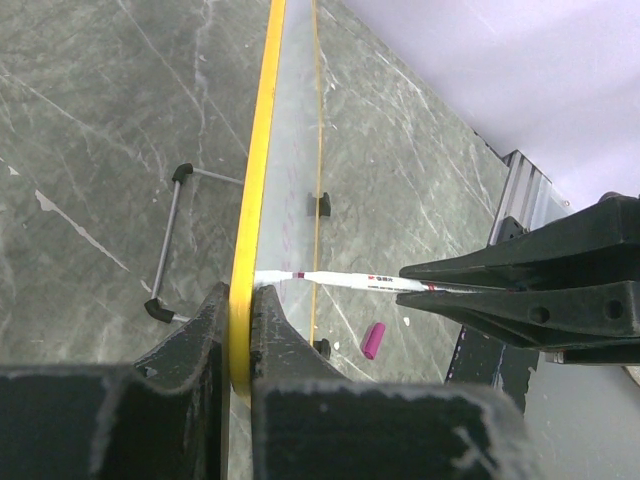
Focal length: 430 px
Which direction and how far sideways to align the fingertips with the magenta marker cap in cm? Just the number. Count right as positive. +11.8
How far in the gripper's pointing direction does the magenta marker cap lie beyond the fingertips in cm? Just the number. 12.6
